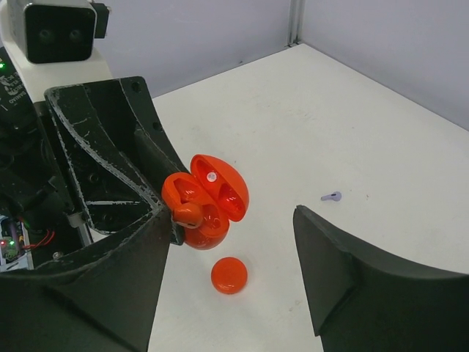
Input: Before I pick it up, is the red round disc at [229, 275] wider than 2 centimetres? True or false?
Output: True
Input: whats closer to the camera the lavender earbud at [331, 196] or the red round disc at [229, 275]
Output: red round disc
